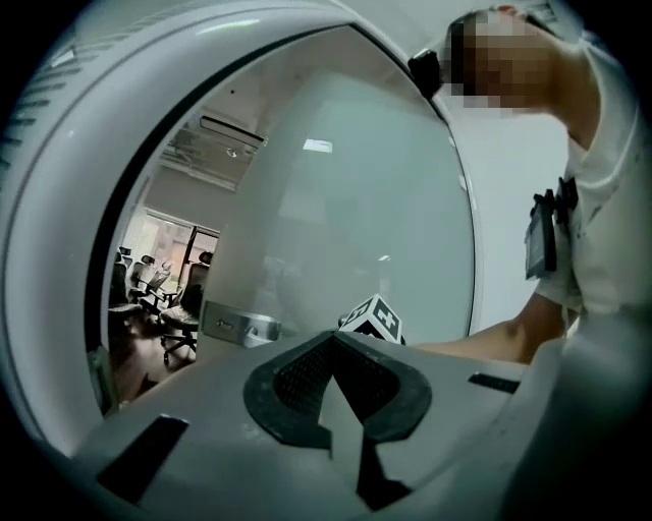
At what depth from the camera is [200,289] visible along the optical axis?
61.19 inches

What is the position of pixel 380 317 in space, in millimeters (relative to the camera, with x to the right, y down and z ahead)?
(66, 73, 178)

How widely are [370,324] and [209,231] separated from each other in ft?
13.418

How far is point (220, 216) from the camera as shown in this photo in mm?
3029

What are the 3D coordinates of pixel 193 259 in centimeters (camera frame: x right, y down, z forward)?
(-313.9, 1.3, 292.9)

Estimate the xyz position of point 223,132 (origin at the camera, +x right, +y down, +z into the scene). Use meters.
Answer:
(-1.486, -1.819, 1.576)

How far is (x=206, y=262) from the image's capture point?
168.2 centimetres

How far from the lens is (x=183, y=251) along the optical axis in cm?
283.3

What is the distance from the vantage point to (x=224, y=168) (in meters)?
2.798

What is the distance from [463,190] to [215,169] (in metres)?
4.146

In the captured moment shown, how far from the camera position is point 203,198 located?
2.802 m

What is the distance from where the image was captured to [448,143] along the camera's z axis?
0.641m

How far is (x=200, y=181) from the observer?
272.9 centimetres

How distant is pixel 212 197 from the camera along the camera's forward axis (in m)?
2.913
